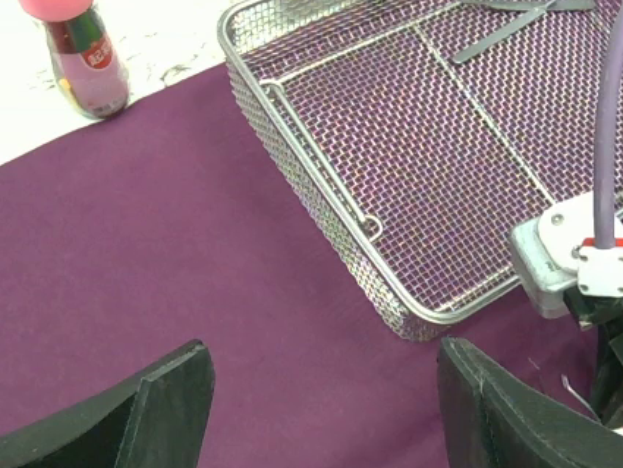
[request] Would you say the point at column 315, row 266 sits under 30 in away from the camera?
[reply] Yes.
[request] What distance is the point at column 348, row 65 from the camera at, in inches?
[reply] It's roughly 18.0 in from the lens.
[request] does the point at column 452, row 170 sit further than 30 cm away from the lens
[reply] Yes.
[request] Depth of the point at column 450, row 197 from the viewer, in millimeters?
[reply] About 416 mm.
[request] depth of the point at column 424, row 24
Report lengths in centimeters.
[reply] 48.1 cm, roughly.
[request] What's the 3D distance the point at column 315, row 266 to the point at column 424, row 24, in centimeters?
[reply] Around 23.2 cm.
